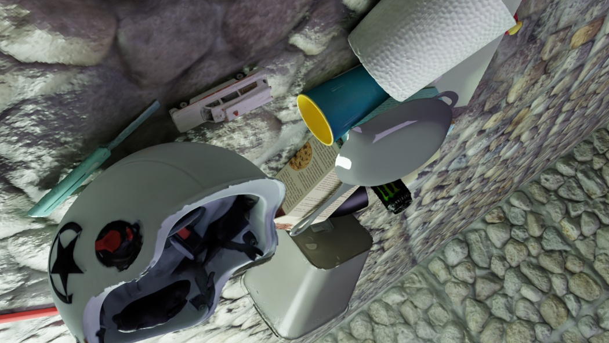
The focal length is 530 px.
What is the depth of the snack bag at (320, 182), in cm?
87.0
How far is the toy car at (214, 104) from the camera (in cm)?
58.3
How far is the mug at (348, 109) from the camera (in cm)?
71.9
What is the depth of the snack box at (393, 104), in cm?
82.4
